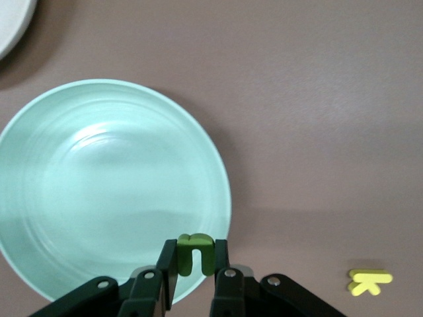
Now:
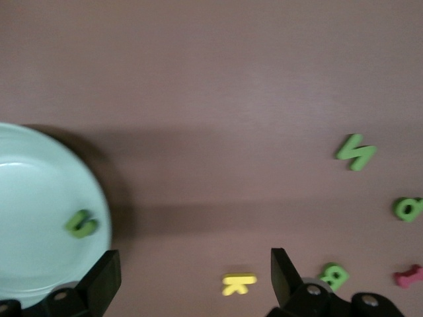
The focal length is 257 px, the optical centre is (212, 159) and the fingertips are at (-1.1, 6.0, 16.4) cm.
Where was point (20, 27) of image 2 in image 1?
out of view
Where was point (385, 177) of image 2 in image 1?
out of view
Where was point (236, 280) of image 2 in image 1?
[367, 277]
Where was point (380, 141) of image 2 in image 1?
out of view
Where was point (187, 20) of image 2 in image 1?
out of view
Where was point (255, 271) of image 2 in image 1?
[390, 267]
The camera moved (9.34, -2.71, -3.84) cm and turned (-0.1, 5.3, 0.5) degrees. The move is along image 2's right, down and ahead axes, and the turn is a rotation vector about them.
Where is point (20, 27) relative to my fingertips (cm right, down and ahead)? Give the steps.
In image 1: out of view, so can't triangulate
Depth ~ 23.8 cm
Right of the camera ~ -18.0 cm
Down from the camera ~ -12.4 cm
From the fingertips = (right, down, depth) - fingertips = (-18.0, -12.4, 23.8) - (-1.1, 6.0, 16.4) = (-16.9, -18.4, 7.4) cm
Between the fingers? no
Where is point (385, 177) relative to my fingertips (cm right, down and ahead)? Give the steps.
In image 1: out of view, so can't triangulate
Depth ~ 27.9 cm
Right of the camera ~ 19.0 cm
Down from the camera ~ 2.0 cm
From the fingertips = (right, down, depth) - fingertips = (19.0, 2.0, 27.9) - (-1.1, 6.0, 16.4) = (20.1, -4.0, 11.5) cm
Between the fingers? no
